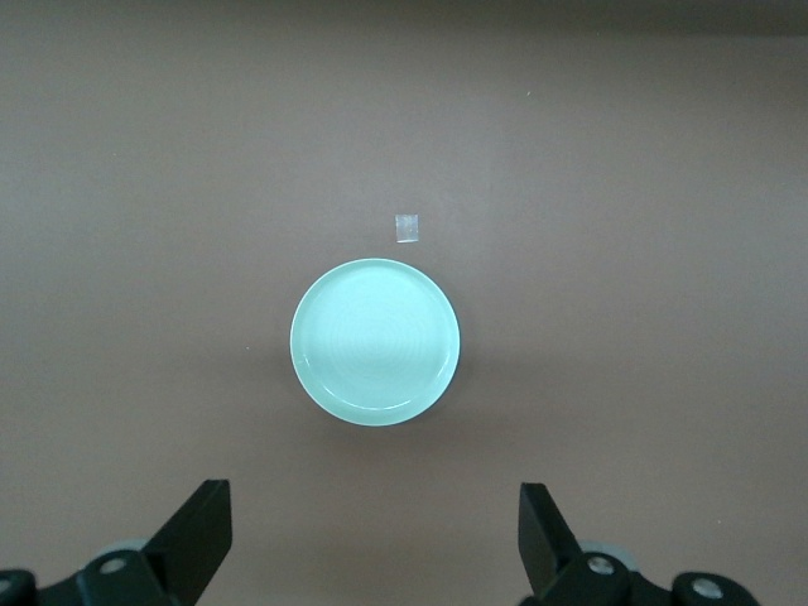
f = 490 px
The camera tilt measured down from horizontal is 85 deg.
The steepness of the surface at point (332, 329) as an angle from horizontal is 1 deg.
